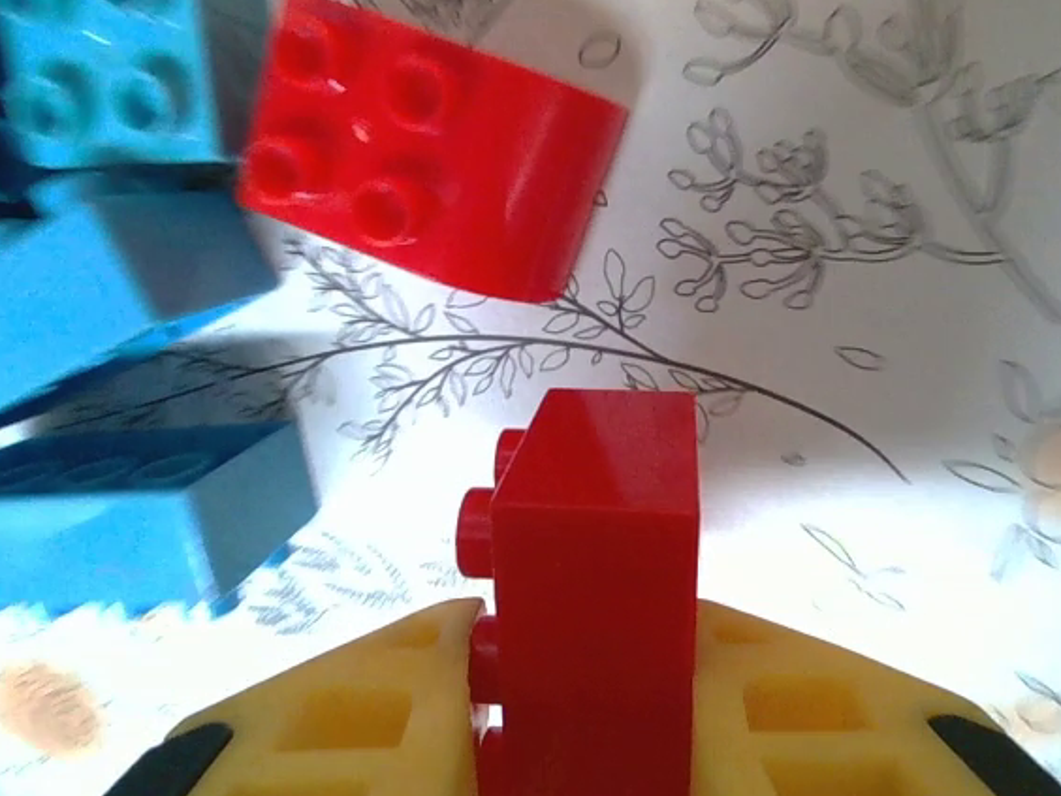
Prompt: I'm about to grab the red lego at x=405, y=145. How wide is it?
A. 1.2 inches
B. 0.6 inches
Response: A. 1.2 inches

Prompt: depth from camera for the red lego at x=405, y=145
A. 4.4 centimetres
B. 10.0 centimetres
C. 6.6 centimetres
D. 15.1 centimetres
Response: B. 10.0 centimetres

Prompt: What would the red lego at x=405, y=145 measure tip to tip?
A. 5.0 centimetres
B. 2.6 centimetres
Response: A. 5.0 centimetres

